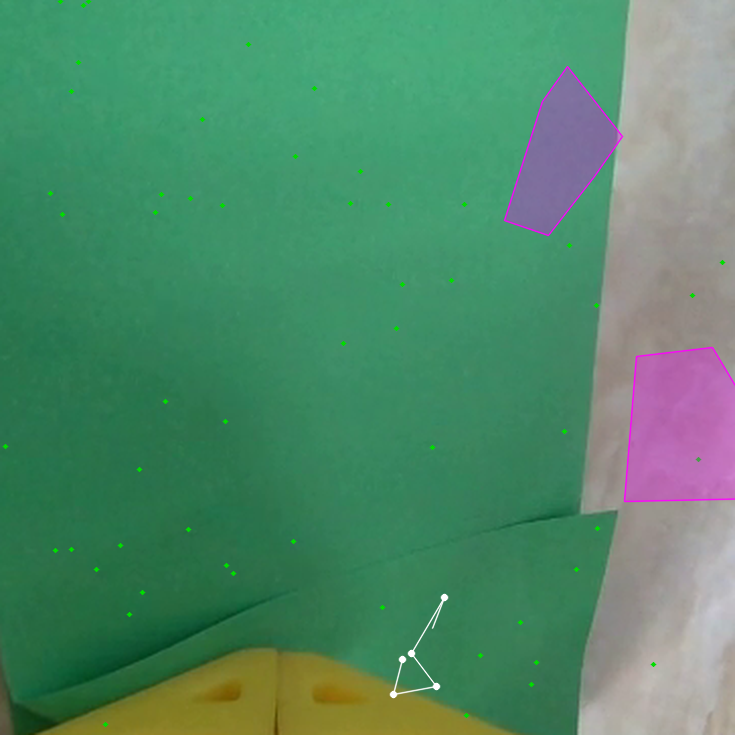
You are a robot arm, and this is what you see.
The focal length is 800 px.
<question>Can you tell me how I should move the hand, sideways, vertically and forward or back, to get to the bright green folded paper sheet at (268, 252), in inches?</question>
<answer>0.1 left; 1.9 up; 0.5 forward</answer>
